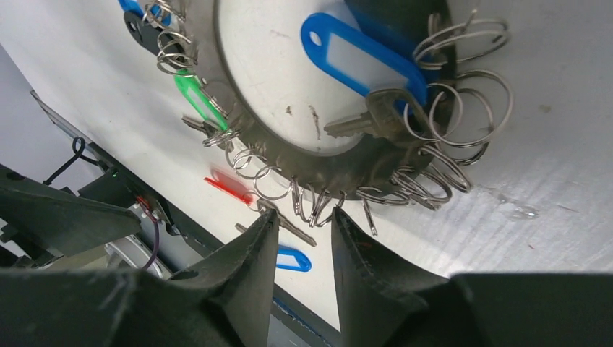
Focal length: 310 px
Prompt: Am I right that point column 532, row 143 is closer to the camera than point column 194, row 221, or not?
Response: yes

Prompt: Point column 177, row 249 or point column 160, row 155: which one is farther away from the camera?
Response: point column 177, row 249

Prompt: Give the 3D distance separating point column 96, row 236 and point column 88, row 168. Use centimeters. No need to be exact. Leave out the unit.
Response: 49

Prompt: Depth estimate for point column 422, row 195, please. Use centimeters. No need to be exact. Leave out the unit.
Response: 13

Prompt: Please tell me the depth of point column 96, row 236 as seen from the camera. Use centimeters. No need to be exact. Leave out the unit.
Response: 23

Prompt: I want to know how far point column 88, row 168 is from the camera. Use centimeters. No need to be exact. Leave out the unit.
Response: 62

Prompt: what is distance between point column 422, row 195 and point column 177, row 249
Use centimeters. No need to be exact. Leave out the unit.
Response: 57

